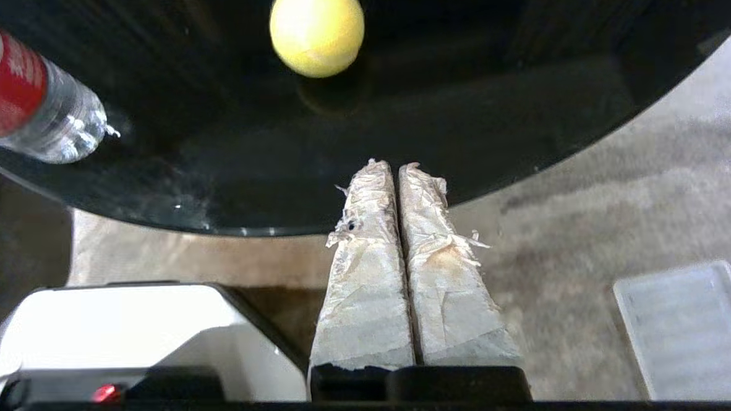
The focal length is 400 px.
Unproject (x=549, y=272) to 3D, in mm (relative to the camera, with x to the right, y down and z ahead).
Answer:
(306, 112, 667)

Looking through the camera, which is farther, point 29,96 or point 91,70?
point 91,70

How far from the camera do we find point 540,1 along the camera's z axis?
1.007 feet

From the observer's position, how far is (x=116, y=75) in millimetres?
326

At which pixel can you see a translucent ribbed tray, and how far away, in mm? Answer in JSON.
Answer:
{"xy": [686, 329], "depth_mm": 627}

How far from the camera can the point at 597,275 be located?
65.8 centimetres

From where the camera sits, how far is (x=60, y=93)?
26.7cm

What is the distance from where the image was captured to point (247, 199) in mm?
287

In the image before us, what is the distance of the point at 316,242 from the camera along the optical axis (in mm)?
717

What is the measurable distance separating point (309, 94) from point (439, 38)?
11.0 cm

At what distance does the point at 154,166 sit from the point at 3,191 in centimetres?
76.7

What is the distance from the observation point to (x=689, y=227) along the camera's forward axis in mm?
664

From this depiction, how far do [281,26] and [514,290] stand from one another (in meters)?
0.569

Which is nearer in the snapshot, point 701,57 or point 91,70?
point 701,57

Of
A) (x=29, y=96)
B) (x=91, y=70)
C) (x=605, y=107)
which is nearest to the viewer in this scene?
(x=29, y=96)

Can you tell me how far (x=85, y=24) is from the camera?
342 millimetres

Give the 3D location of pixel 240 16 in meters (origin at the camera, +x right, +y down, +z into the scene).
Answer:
(-0.106, -0.160, 0.330)

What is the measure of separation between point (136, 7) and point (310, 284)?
1.598 feet
